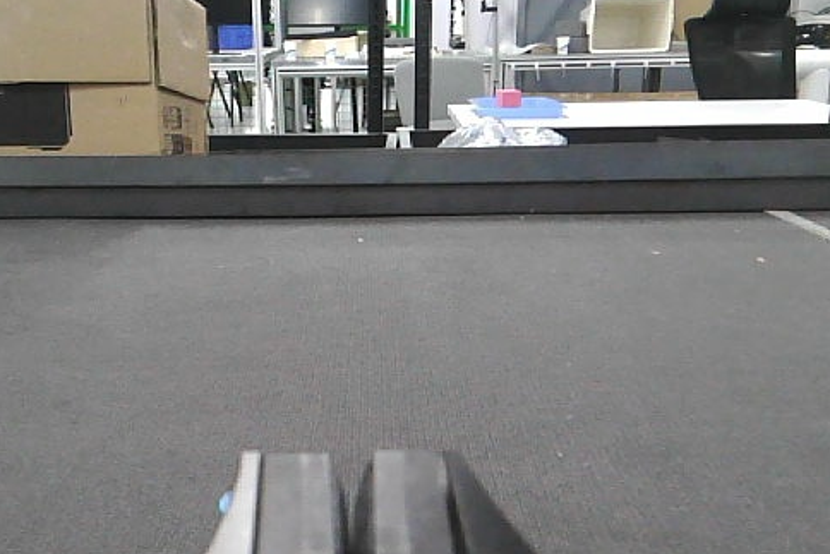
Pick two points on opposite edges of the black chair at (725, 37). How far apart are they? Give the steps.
True span ~ 37.0 cm
Opposite edges: (686, 37), (796, 37)
Span in the image = 796 - 686 = 110 px
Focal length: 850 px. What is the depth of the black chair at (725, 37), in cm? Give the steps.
Distance from the camera = focal length * true span / span in the image = 850 * 37.0 / 110 = 285.9 cm
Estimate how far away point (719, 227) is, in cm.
91.6
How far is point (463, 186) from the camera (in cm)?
101.4
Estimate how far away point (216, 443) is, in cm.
48.5
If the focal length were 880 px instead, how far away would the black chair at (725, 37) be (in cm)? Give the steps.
Distance from the camera = focal length * true span / span in the image = 880 * 37.0 / 110 = 296.0 cm
